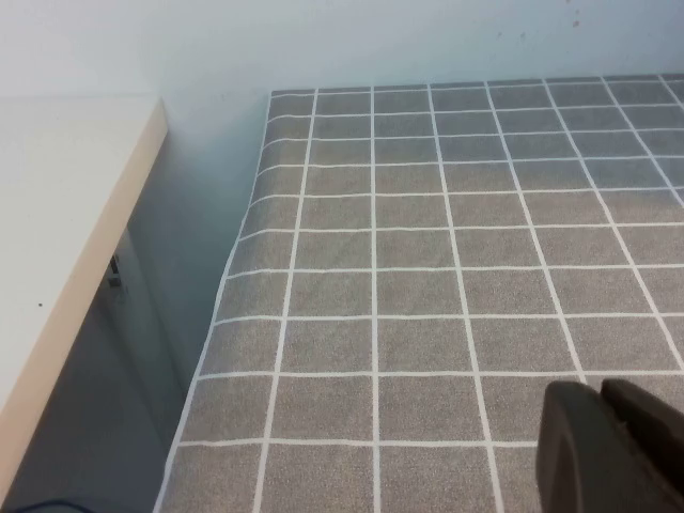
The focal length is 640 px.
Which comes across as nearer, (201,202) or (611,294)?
(611,294)

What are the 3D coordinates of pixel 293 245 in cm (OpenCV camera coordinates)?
(-3.1, -1.4, 44.2)

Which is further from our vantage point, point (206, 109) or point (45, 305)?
point (206, 109)

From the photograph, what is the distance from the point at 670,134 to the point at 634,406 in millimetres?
510

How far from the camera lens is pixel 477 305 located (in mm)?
388

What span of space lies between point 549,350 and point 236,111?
0.419m

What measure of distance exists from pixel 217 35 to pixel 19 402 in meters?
0.382

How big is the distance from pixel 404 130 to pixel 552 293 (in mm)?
228

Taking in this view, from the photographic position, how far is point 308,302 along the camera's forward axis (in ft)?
1.295

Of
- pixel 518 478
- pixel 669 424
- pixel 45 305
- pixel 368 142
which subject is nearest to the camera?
pixel 669 424

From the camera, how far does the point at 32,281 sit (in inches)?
16.85

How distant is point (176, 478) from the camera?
0.300 m

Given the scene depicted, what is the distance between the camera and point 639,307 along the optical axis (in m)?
0.381

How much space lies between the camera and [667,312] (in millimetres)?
377

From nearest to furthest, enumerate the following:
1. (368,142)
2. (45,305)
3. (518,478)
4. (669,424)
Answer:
(669,424) → (518,478) → (45,305) → (368,142)

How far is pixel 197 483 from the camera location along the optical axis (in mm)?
298

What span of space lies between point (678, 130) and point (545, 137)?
0.357 ft

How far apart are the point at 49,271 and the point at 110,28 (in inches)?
10.91

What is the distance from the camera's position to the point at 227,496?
292mm

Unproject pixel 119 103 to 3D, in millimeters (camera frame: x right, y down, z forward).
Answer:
(-213, -158, 632)

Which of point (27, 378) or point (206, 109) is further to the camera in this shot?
point (206, 109)

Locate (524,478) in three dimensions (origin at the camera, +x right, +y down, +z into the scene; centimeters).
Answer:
(8.5, 9.7, 29.6)

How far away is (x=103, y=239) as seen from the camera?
0.487 m
